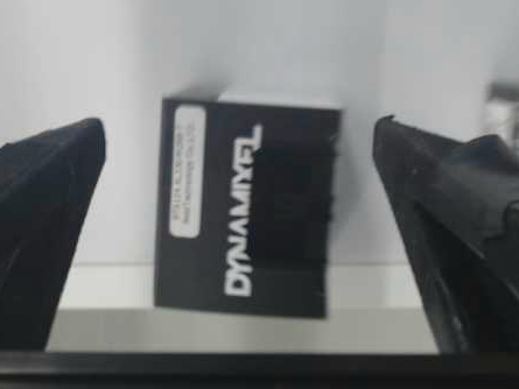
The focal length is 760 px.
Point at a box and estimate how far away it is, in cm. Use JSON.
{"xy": [245, 168], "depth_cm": 20.0}
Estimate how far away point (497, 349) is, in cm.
11.5
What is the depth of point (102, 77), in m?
0.25
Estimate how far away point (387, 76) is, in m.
0.25
